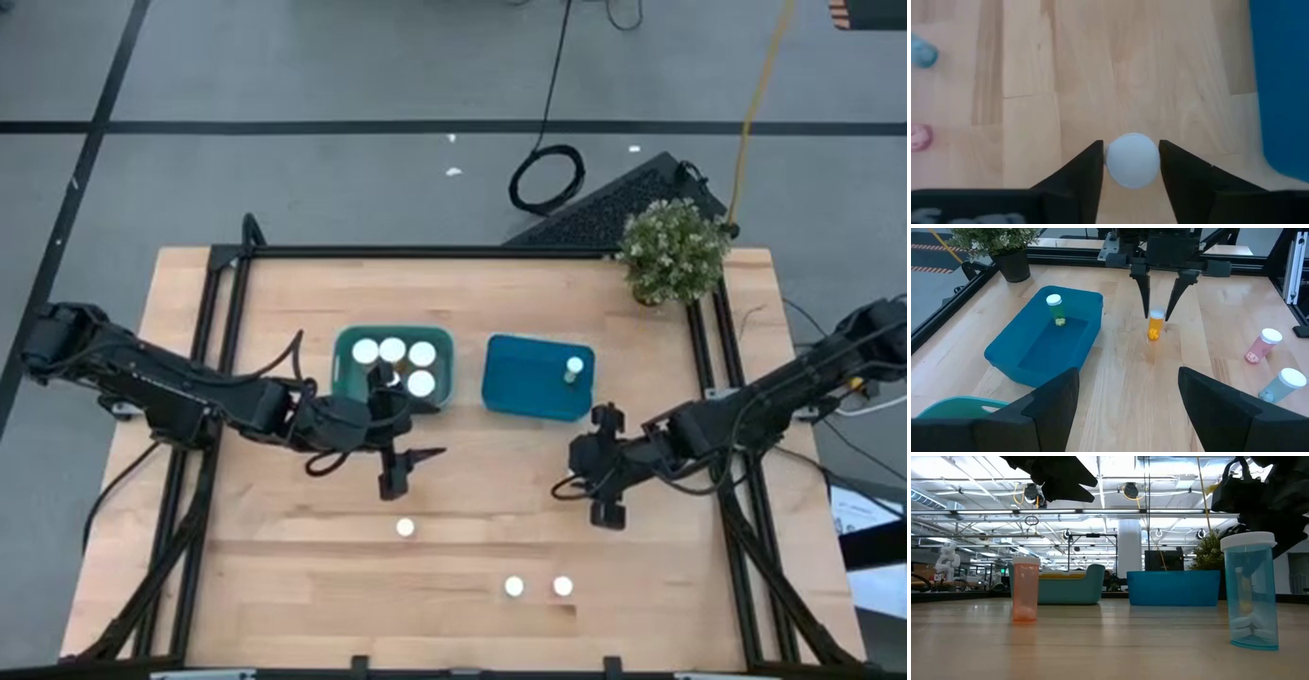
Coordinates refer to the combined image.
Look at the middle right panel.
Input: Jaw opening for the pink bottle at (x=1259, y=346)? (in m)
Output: Approx. 0.026 m.
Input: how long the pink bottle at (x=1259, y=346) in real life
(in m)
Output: Approx. 0.066 m.
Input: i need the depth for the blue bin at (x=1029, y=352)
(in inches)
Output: Approx. 14.3 in.
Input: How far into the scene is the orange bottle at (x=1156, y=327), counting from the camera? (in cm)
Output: Approx. 35.1 cm.
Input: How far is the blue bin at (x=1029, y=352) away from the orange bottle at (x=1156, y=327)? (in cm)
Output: Approx. 23.1 cm.
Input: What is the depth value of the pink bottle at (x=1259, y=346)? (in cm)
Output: Approx. 30.8 cm.
